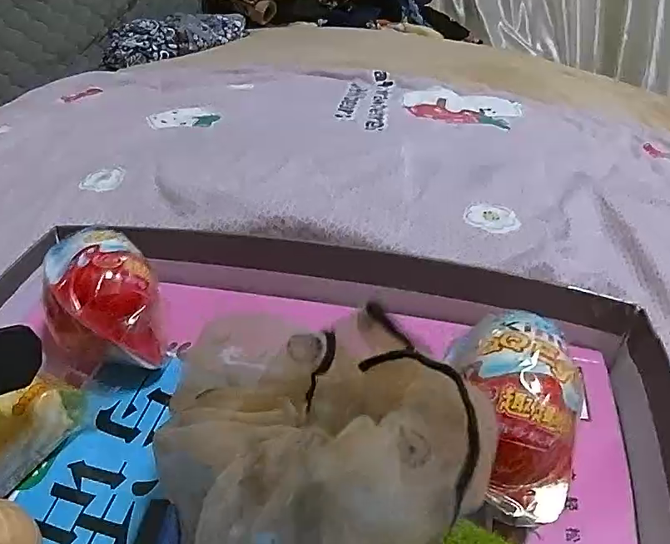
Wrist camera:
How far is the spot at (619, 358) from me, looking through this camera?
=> 21.2 centimetres
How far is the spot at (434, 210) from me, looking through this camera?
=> 31.3 centimetres
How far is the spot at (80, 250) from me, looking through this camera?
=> 18.9 centimetres
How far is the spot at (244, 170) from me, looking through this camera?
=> 35.6 centimetres
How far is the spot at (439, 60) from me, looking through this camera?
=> 93.2 centimetres
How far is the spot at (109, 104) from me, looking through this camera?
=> 54.4 centimetres
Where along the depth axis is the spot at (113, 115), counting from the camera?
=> 49.8 centimetres
